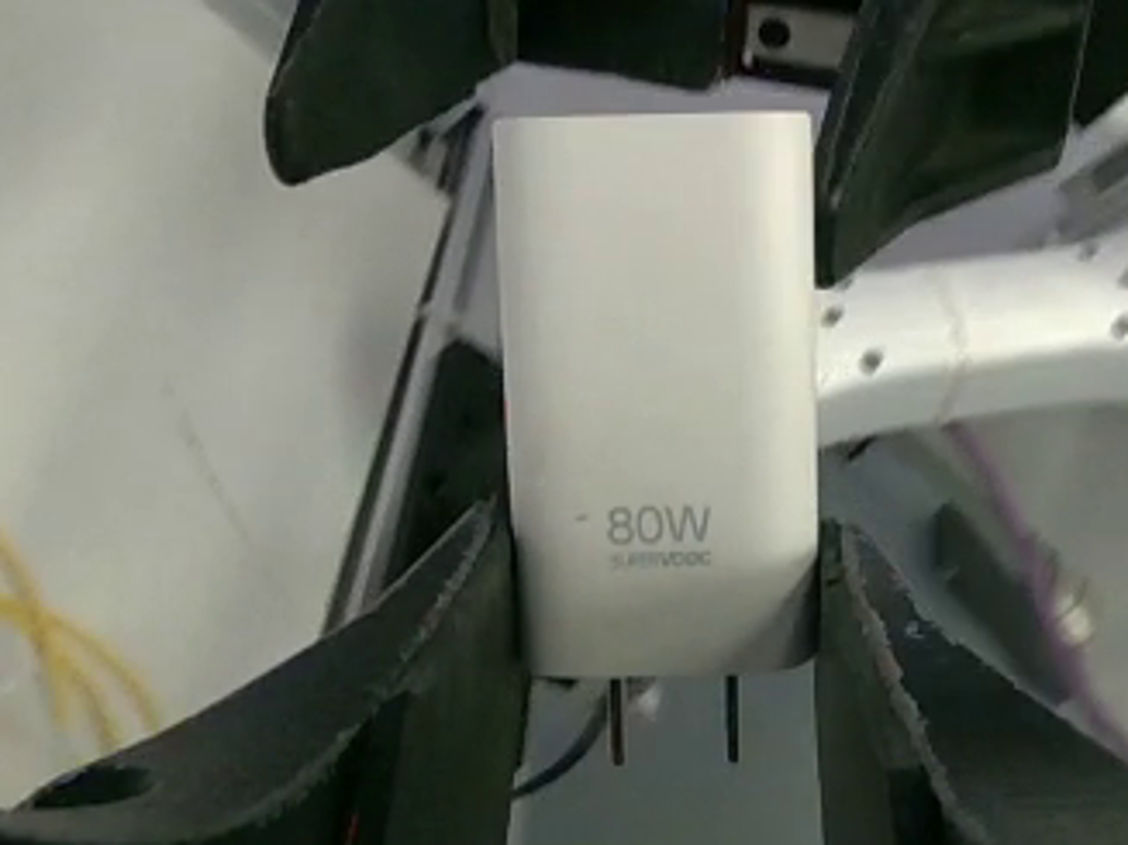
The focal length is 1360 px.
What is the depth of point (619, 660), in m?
0.134
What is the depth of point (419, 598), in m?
0.113
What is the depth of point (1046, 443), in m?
1.083
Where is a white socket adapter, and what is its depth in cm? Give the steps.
Pixel: (657, 232)
Endpoints: (652, 114), (666, 672)
Apparent size = √((666 − 652)² + (672 − 114)²) = 558 px
Real size ≈ 5.4 cm
Distance from the camera = focal length × real size / apparent size = 1360 × 5.4 / 558 = 13.2 cm
